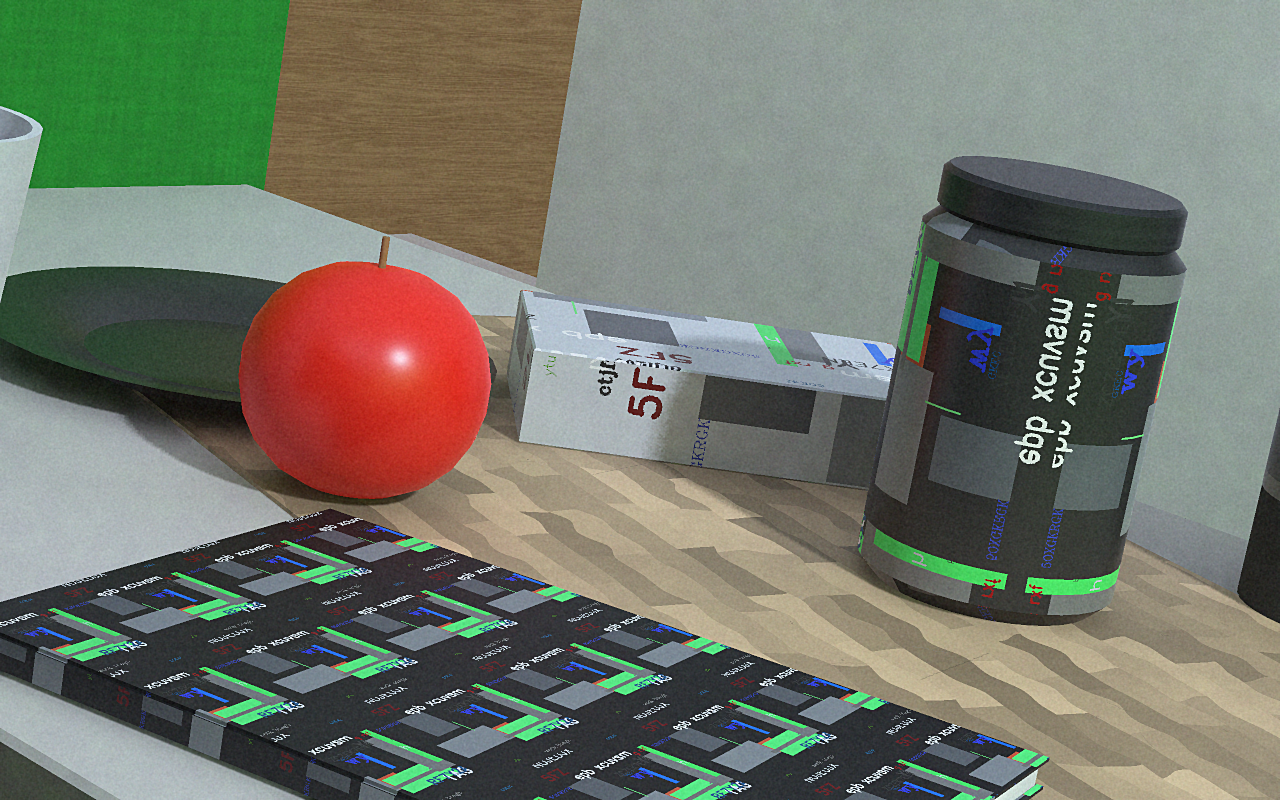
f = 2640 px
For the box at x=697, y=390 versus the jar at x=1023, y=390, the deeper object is the box.
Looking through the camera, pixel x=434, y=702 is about 672 millimeters away.
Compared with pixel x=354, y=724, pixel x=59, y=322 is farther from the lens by 338 millimeters.
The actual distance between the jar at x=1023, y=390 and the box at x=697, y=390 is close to 169 millimeters.
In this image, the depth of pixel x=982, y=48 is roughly 1375 millimeters.
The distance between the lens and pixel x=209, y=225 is 1251 millimeters.
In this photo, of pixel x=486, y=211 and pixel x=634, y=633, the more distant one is pixel x=486, y=211.
